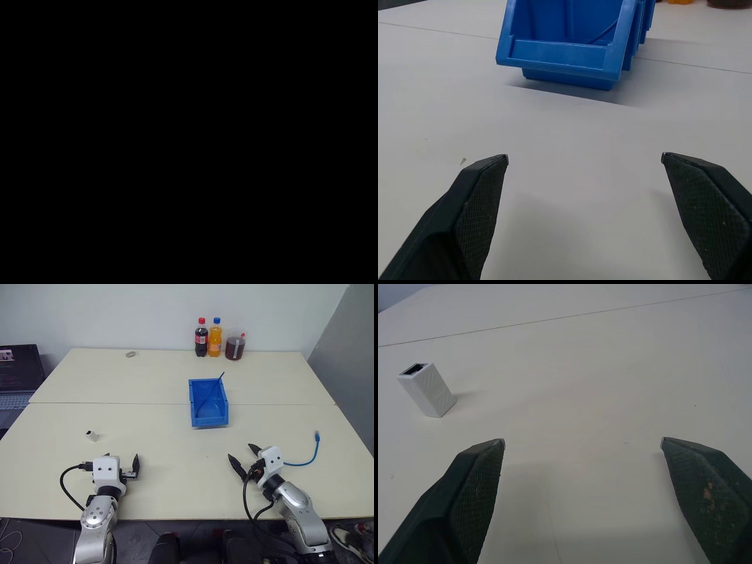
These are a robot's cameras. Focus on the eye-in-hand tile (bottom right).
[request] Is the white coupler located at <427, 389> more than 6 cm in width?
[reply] no
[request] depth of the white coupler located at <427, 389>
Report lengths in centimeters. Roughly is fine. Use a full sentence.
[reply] The white coupler located at <427, 389> sits 16 cm from the camera.
